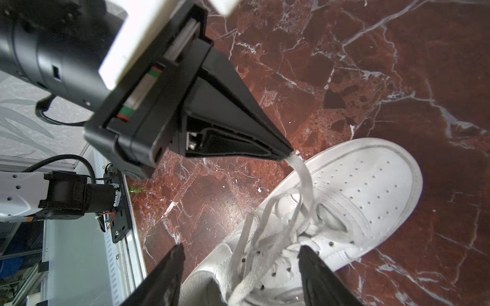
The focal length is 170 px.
gap between jaw tips and the white sneaker?
(a) 2 cm
(b) 11 cm
(c) 4 cm
(d) 6 cm

(b)

